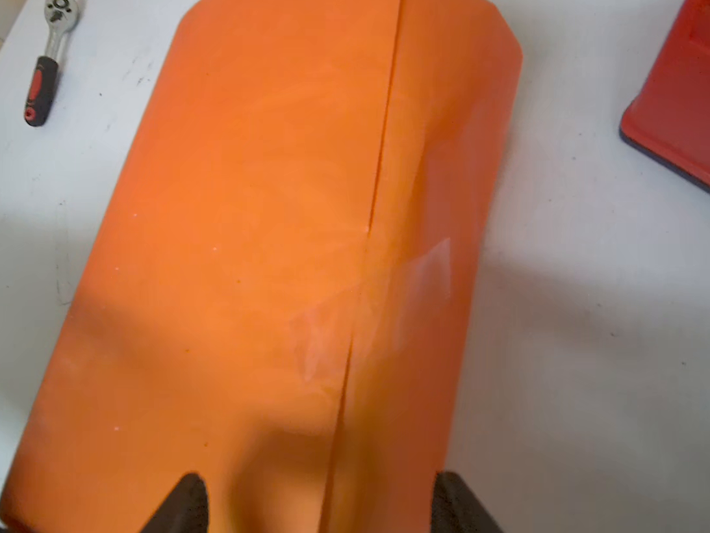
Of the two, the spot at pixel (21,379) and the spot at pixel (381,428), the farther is the spot at pixel (21,379).
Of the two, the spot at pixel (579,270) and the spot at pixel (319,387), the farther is the spot at pixel (579,270).
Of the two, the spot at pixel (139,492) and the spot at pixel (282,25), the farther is the spot at pixel (282,25).
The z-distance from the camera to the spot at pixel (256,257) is twelve centimetres.
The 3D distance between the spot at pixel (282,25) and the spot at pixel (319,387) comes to eleven centimetres.
